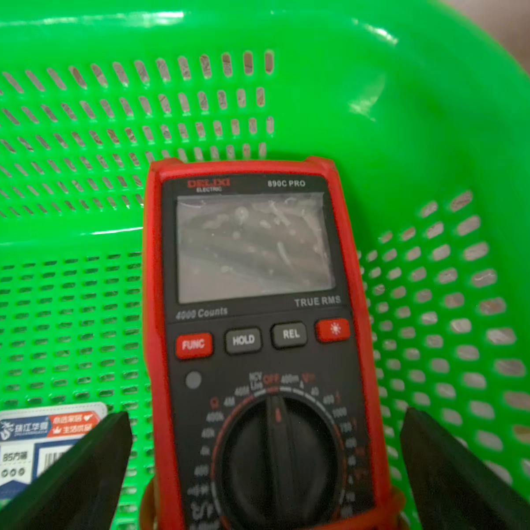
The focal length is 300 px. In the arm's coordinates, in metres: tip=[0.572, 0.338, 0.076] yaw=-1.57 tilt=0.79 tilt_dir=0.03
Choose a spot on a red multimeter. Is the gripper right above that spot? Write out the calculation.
Red multimeter: at (257, 284)
Where the gripper would land: (272, 430)
Offset right in the image ≈ -0.006 m
Offset up in the image ≈ 0.043 m
Image right, in the arm's axes = (cos(yaw), sin(yaw)) = (cos(-1.57), sin(-1.57)) = (0.001, -1.000)
Image up, in the arm's axes = (-sin(yaw), cos(yaw)) = (1.000, 0.001)
Move = offset right × image right + offset up × image up = -0.006 × (0.001, -1.000) + 0.043 × (1.000, 0.001) = (0.043, 0.006) m
Goal = tip + move = (0.572, 0.338) + (0.043, 0.006) = (0.615, 0.344) m
Distance to move = √(0.043² + 0.006²) = 0.043 m
Lined up (within 0.02 m)? 0.043 ≥ 0.02, so no
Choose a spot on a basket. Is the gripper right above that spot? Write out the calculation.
Basket: at (458, 92)
Where the gripper would land: (272, 430)
Offset right in the image ≈ 0.051 m
Offset up in the image ≈ 0.085 m
Image right, in the arm's axes = (cos(yaw), sin(yaw)) = (cos(-1.57), sin(-1.57)) = (0.001, -1.000)
Image up, in the arm's axes = (-sin(yaw), cos(yaw)) = (1.000, 0.001)
Move = offset right × image right + offset up × image up = 0.051 × (0.001, -1.000) + 0.085 × (1.000, 0.001) = (0.085, -0.051) m
Goal = tip + move = (0.572, 0.338) + (0.085, -0.051) = (0.657, 0.287) m
Distance to move = √(0.085² + (-0.051)²) = 0.099 m
Lined up (within 0.02 m)? 0.099 ≥ 0.02, so no
